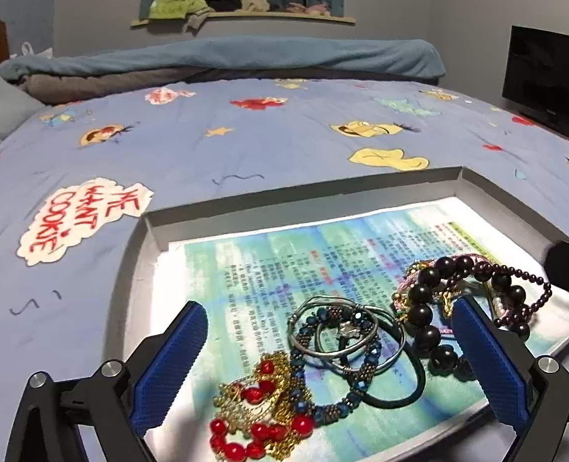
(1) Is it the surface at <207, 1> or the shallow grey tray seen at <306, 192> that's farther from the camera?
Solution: The surface at <207, 1>
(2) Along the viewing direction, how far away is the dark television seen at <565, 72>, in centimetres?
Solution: 81.2 centimetres
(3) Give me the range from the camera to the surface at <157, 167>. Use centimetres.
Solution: 35.9 centimetres
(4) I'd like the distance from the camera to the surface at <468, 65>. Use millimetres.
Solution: 1614 millimetres
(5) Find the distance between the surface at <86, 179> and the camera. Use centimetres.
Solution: 33.7 centimetres
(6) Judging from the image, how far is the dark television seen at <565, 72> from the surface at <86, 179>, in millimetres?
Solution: 1722 millimetres
